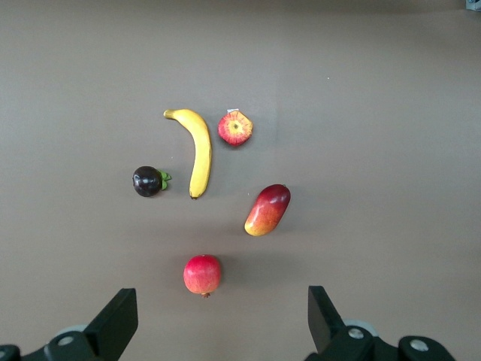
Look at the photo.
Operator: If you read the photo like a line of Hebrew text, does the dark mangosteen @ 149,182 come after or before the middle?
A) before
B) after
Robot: B
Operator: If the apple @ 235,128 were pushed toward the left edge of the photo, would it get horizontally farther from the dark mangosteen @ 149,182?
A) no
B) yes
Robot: A
